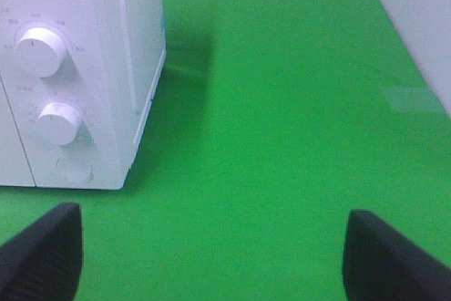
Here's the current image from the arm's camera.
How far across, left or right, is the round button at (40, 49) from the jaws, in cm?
13.4 cm left.
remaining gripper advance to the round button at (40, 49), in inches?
Around 10.1 in to go.
